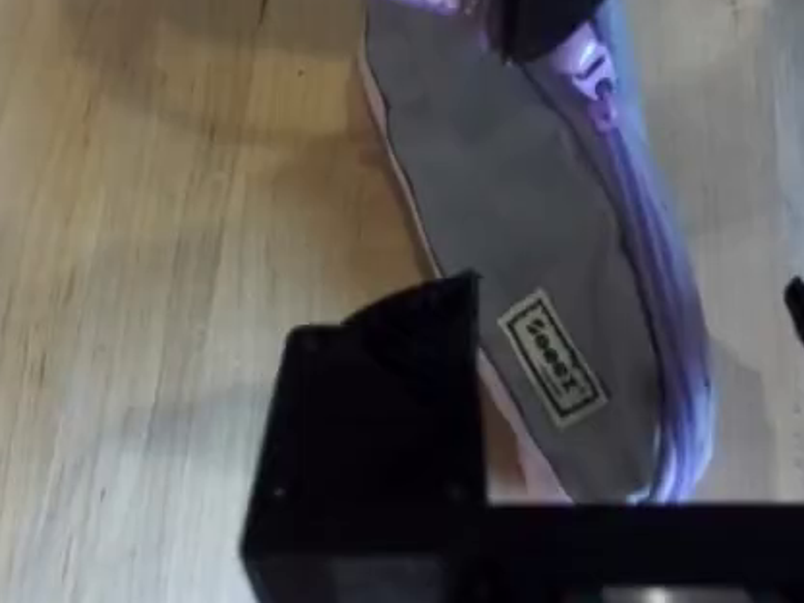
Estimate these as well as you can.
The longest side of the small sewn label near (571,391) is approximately 0.04m.
